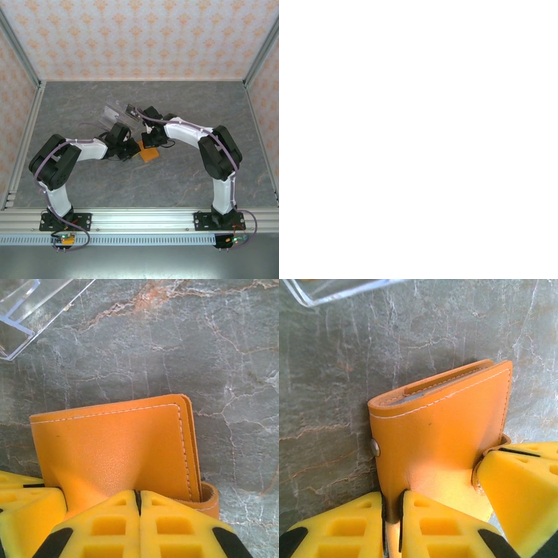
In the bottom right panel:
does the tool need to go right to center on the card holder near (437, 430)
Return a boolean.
True
